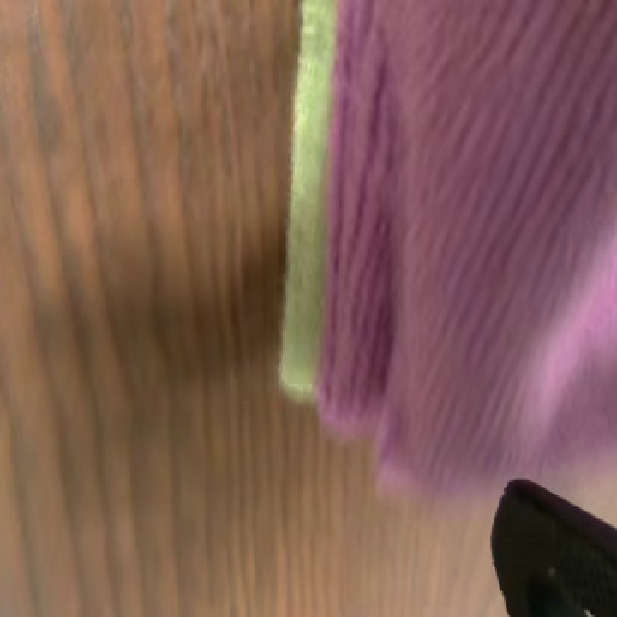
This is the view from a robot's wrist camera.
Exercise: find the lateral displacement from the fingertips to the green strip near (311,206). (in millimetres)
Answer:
Maybe 21 millimetres to the right.
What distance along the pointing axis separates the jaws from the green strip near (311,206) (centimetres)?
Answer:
About 7.1 centimetres, forward only.
